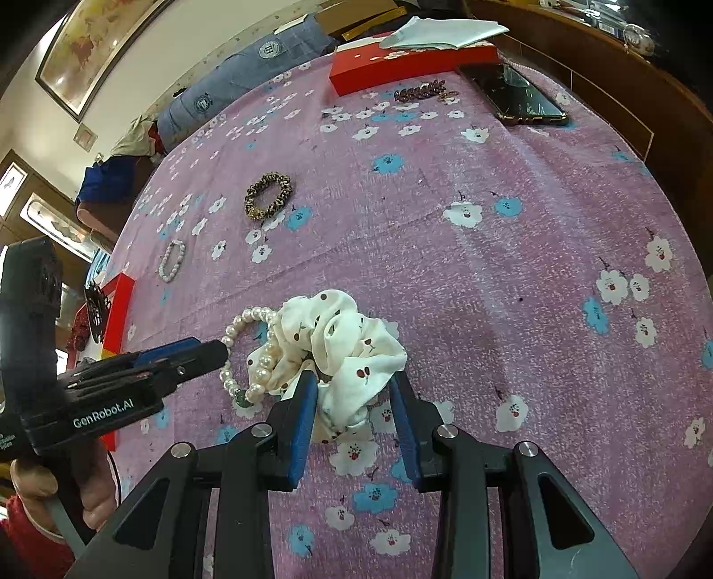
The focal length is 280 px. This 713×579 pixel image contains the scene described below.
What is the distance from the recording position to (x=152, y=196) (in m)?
0.466

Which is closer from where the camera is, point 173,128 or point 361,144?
point 361,144

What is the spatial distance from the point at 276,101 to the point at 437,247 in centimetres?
45.4

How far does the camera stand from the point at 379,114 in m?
0.242

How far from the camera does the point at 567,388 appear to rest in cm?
10.1

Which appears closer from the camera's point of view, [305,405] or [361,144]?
[305,405]

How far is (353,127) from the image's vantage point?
0.247 metres

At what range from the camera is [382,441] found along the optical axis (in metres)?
0.130

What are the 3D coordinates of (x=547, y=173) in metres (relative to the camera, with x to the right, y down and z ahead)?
(0.143, -0.098, 0.144)

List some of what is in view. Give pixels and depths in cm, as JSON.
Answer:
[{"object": "scrunchie", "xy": [343, 343], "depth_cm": 12.6}]

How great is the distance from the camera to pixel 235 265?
226 millimetres

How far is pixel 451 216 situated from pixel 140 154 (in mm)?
2243

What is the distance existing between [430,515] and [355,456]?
0.053 meters

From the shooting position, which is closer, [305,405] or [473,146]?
[305,405]

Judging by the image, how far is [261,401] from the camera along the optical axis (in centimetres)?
16.4

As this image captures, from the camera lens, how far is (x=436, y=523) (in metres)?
0.101

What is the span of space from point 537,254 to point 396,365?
10.6 cm

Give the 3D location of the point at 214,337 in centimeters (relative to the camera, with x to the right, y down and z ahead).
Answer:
(-11.3, 2.5, 20.3)
